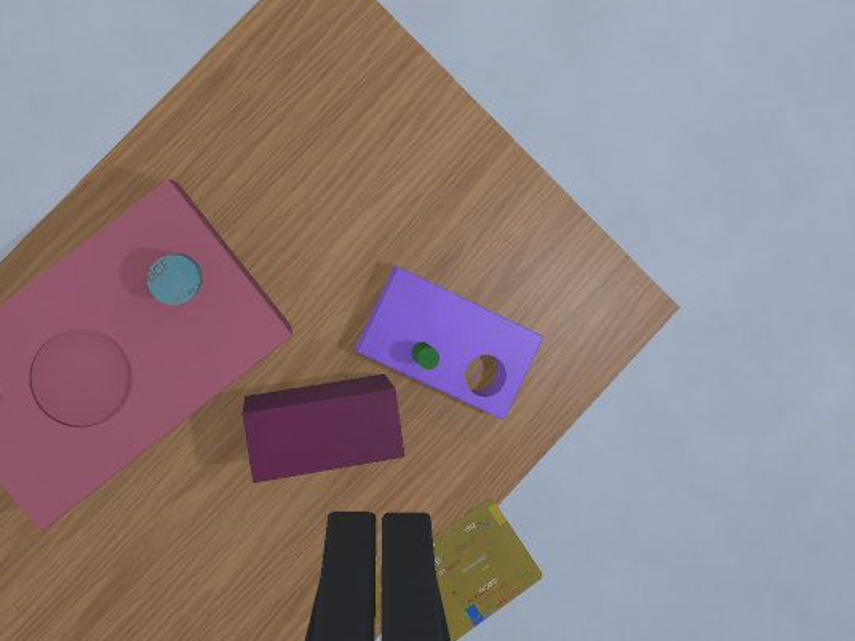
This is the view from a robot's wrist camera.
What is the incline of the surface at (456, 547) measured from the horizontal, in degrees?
About 0 degrees
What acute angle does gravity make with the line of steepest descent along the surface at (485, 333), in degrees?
About 90 degrees
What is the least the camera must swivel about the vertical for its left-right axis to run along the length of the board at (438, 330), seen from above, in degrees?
About 26 degrees
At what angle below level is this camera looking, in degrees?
About 78 degrees
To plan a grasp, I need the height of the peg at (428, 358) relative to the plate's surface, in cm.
About 2.1 centimetres
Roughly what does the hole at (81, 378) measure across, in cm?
About 4.5 centimetres
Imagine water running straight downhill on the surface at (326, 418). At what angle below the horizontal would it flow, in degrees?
About 0 degrees
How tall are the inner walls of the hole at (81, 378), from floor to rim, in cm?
About 0.4 centimetres
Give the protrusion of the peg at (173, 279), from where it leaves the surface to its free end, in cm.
About 1.9 centimetres
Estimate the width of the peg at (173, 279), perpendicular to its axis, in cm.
About 2.2 centimetres
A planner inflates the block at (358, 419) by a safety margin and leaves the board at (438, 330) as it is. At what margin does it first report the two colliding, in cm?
About 0.6 centimetres
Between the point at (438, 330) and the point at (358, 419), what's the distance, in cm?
About 6.4 centimetres
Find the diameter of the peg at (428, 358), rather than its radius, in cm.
About 1.1 centimetres
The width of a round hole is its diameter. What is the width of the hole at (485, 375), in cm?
About 2.2 centimetres
